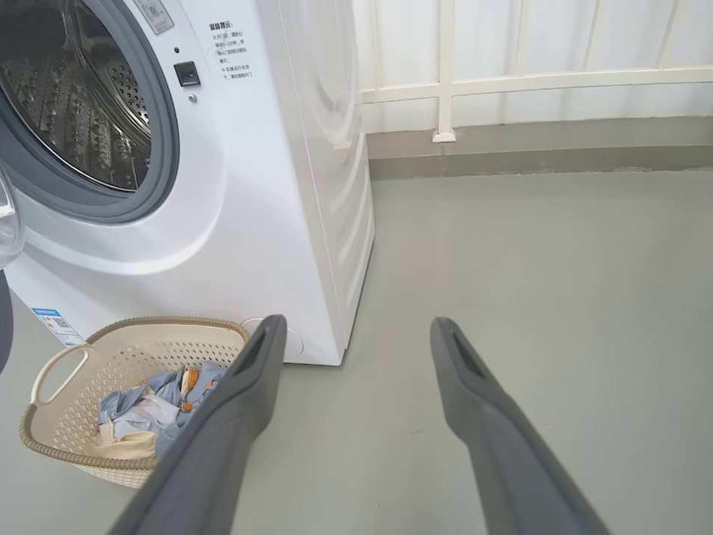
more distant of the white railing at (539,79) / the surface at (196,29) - the white railing at (539,79)
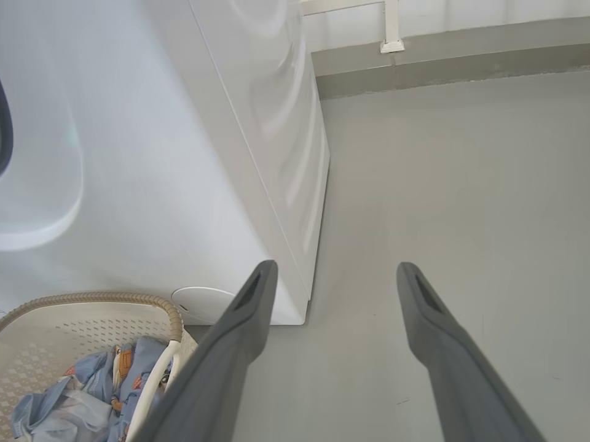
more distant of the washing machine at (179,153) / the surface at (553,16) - the surface at (553,16)
